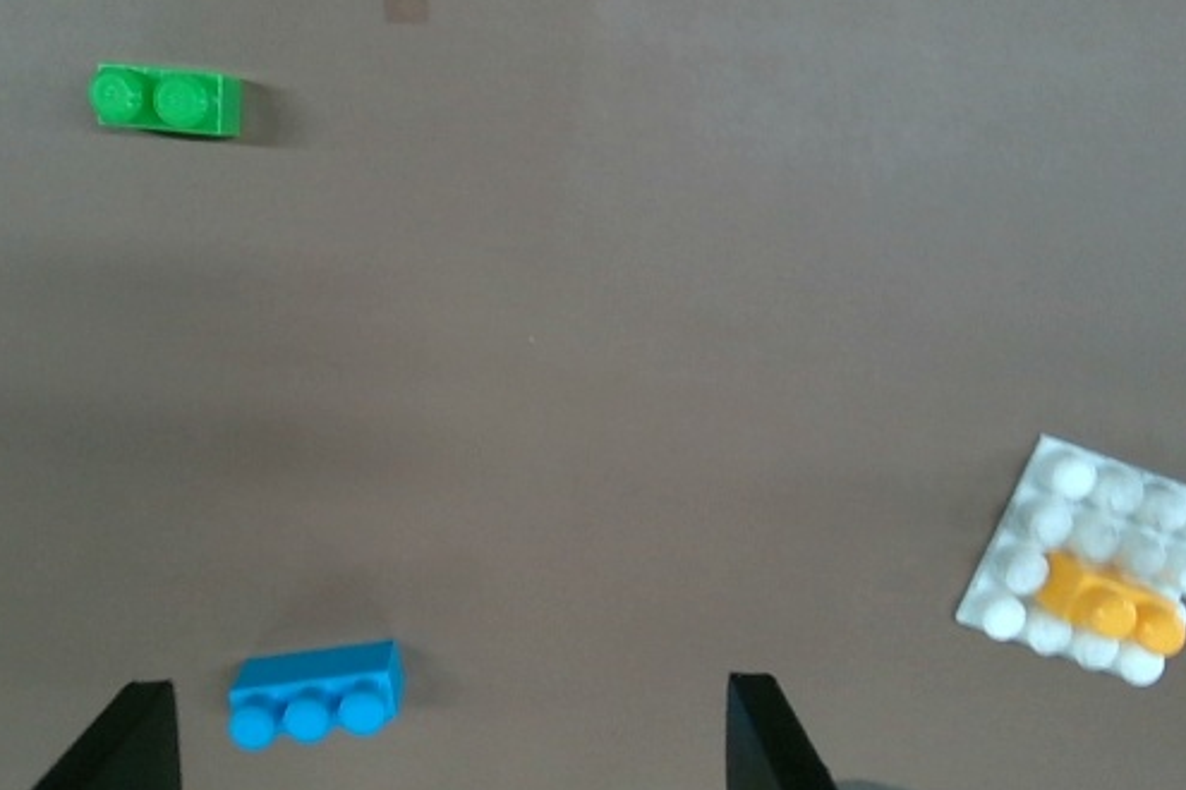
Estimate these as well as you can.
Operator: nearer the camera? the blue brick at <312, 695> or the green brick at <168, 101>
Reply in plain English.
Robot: Weighing the blue brick at <312, 695> against the green brick at <168, 101> for camera distance, the nearer is the green brick.
